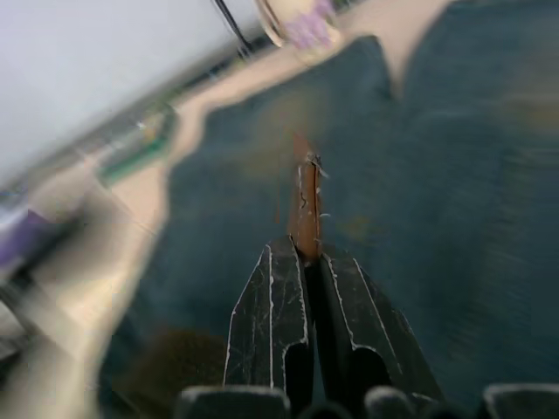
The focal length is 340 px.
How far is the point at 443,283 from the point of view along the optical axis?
0.19 m

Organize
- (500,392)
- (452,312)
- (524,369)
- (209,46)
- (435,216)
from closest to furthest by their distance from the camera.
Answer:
(500,392), (524,369), (452,312), (435,216), (209,46)

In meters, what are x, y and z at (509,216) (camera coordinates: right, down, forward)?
(0.131, 0.003, 0.193)

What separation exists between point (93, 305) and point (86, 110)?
1.904ft

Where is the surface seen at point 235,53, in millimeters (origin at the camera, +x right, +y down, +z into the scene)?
(-92, -321, 687)

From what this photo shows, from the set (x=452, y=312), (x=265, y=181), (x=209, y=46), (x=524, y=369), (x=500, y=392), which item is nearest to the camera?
(x=500, y=392)

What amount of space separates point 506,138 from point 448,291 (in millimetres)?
120

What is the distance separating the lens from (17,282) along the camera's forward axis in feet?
1.47

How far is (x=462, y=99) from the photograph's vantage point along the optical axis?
27.1 centimetres

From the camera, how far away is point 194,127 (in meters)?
0.54

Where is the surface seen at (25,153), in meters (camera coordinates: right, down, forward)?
(-0.630, -0.145, 0.827)

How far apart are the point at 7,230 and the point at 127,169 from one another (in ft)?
0.59

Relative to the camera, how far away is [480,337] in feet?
0.53

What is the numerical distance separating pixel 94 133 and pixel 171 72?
0.25 metres

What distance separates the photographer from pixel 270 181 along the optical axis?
332 millimetres

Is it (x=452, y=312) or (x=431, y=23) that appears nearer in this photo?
(x=452, y=312)

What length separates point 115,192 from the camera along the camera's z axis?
0.53m

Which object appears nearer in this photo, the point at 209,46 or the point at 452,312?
the point at 452,312

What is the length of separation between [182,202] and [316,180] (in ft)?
1.03

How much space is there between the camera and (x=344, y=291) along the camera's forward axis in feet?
0.23

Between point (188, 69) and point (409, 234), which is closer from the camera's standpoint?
point (409, 234)

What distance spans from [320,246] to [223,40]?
2.279ft

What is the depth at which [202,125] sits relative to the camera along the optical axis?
510mm
